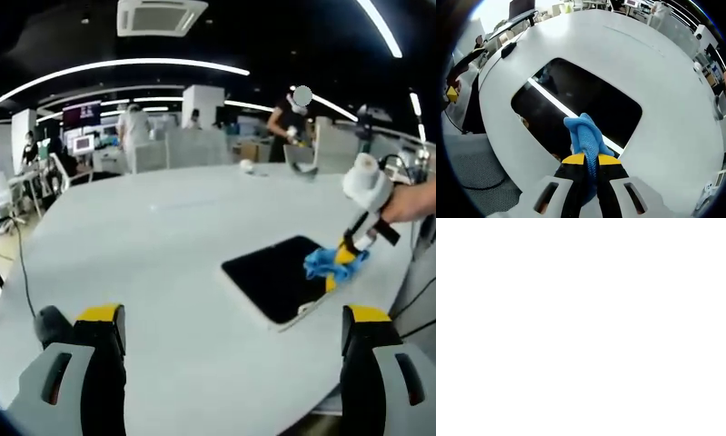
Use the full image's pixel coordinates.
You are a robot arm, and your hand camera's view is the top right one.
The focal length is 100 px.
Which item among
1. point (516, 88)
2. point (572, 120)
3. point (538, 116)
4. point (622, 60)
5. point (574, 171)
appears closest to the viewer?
point (574, 171)

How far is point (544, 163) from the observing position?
127mm

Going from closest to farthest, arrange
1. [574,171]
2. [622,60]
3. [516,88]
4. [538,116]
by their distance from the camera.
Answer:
[574,171] < [538,116] < [516,88] < [622,60]

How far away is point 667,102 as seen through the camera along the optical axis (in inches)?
6.69

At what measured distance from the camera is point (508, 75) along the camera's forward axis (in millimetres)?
193

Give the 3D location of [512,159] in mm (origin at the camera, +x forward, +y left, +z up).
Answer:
(122, 141, -92)

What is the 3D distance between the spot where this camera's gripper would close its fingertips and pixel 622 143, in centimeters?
4.5

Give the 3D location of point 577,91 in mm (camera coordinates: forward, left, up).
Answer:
(166, 16, 35)

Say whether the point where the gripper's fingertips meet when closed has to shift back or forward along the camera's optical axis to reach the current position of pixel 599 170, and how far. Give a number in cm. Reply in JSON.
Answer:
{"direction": "back", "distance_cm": 5.3}

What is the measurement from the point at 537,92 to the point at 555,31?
12.32 inches

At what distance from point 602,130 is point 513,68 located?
0.963 ft

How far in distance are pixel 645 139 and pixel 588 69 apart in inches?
6.92

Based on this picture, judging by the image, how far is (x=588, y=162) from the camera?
0.091m

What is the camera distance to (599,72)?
0.189 m

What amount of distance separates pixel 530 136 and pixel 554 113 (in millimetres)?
58

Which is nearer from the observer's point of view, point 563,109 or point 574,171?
point 574,171

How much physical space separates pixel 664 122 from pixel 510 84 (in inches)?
14.72

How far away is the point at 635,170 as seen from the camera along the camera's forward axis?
0.123 meters

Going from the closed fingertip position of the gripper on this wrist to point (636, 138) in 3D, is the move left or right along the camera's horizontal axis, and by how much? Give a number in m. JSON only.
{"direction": "right", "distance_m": 0.074}

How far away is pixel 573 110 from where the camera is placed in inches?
6.03

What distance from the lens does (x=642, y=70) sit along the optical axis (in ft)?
0.652

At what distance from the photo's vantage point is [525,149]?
132 millimetres

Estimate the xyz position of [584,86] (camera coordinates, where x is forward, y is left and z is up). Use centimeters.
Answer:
(17.0, 0.4, 4.5)

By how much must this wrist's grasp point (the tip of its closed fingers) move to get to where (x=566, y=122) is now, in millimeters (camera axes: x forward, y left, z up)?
(1, 40, 40)

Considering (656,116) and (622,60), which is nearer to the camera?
(656,116)

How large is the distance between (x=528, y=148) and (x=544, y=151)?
3.2cm

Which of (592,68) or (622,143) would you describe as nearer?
(622,143)
